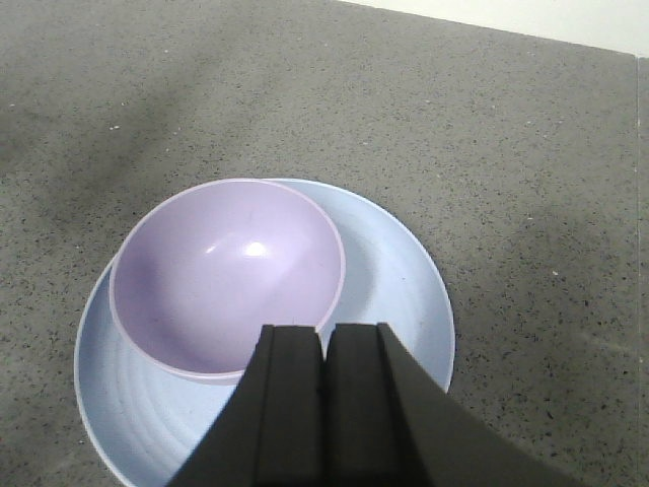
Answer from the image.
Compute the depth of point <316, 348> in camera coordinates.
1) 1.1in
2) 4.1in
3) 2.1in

2

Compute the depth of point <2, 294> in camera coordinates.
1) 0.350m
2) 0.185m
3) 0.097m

1

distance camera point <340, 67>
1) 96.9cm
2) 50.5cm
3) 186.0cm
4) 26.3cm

2

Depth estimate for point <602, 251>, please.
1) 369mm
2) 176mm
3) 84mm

1

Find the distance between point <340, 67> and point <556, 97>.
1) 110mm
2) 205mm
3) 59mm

2

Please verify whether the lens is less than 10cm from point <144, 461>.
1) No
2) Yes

1

